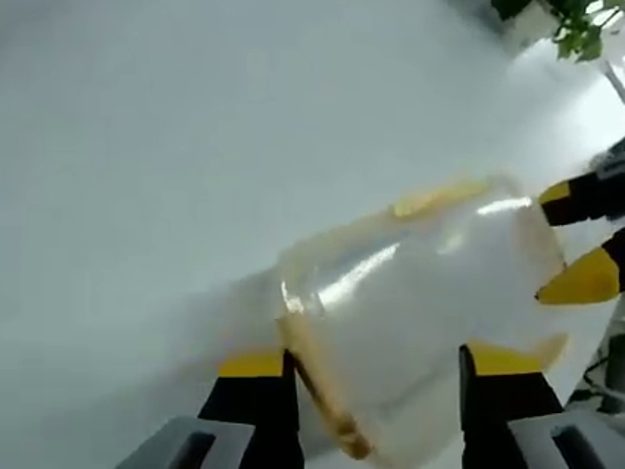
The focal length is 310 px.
Operator: Can you tell how far the spot at pixel (318, 75) is from the camera? (Unit: cm) Just the number.
Robot: 24.1
Operator: Which of the spot at pixel (550, 44) and the spot at pixel (215, 50) is the camera farther from?
Robot: spot at pixel (550, 44)
Operator: Range to the spot at pixel (596, 3)? (Unit: cm) Just the number.
Robot: 26.4
Operator: The spot at pixel (409, 37) further away than the spot at pixel (456, 149)?
Robot: Yes.
Operator: Estimate, in the real 3D scene, the distance from the spot at pixel (368, 125) to the spot at pixel (596, 3). (Unit: cm) Just the number.
Robot: 56.1
